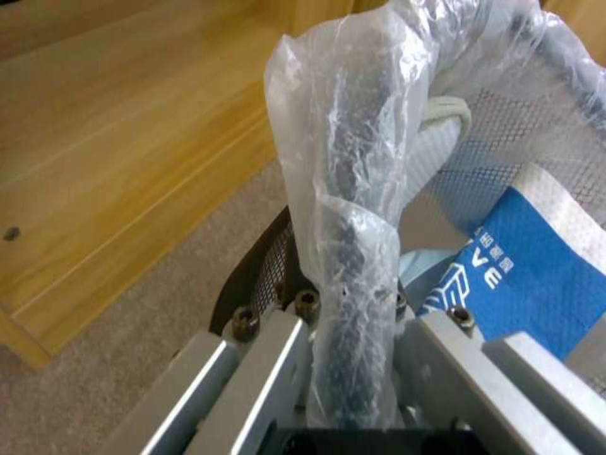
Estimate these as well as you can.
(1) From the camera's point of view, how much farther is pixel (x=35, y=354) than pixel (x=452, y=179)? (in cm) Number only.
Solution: 14.8
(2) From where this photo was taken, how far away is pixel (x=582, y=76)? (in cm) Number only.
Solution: 13.3
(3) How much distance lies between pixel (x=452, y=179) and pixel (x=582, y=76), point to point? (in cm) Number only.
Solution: 7.1
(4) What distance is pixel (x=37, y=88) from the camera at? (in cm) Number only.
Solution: 42.1
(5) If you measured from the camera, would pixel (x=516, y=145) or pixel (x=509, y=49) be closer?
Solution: pixel (x=509, y=49)
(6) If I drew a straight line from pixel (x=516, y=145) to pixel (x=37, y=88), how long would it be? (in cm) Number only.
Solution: 55.8
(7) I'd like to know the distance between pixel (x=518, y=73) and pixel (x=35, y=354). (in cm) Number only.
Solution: 47.5
